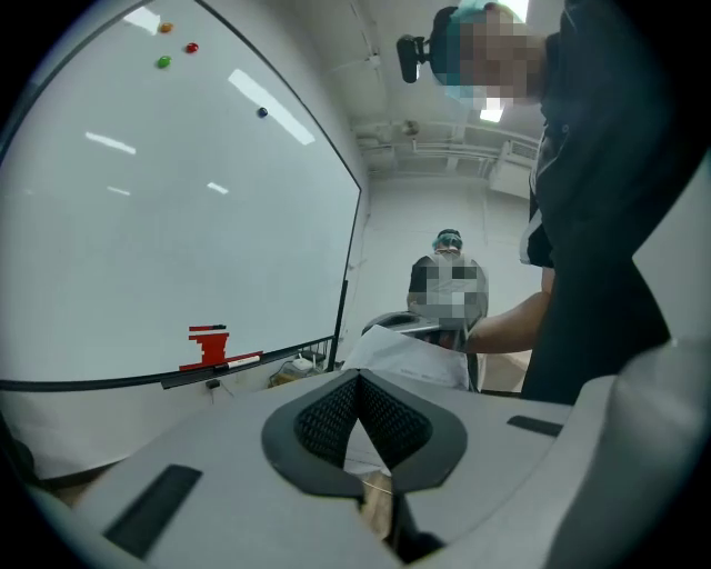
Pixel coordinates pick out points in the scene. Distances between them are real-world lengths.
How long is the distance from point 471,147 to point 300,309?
9.053ft

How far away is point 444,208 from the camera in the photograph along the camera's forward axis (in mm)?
2223

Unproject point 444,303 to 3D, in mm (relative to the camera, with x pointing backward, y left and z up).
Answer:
(-230, -132, -28)

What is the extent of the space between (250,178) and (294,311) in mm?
458

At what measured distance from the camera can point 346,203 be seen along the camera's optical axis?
2.722ft

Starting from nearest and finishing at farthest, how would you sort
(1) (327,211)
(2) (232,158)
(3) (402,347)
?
(3) (402,347) → (2) (232,158) → (1) (327,211)

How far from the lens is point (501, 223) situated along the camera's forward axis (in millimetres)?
1957

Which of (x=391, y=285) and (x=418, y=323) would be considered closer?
(x=418, y=323)

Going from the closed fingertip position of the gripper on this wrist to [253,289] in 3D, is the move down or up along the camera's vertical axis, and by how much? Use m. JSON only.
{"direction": "up", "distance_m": 0.040}

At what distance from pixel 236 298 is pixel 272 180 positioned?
1.170 ft

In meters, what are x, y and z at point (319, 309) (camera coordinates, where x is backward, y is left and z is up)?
(-0.747, 0.164, -0.112)

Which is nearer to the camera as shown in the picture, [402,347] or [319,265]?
[402,347]

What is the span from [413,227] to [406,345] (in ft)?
8.13

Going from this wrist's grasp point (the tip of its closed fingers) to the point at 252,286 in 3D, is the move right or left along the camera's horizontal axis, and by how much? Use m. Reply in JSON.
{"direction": "left", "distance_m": 0.298}

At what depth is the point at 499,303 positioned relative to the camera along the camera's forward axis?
6.214ft

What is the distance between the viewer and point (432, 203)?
228.1cm

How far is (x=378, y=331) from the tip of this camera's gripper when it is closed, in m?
0.09

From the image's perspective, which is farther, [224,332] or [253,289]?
[253,289]

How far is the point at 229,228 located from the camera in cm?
34.3

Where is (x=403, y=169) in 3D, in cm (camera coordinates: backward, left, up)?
(-231.4, -77.0, 184.4)

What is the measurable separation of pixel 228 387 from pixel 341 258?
45.97 inches

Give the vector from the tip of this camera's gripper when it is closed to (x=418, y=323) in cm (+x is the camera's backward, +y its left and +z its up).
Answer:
(-10.8, -7.8, 0.0)

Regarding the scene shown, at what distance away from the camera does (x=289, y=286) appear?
1.844 ft

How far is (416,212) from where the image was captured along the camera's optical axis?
2.35m

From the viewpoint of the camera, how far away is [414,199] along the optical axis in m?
2.37

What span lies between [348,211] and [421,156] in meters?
2.05

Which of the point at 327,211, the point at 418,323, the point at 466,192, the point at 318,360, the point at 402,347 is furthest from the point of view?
the point at 466,192
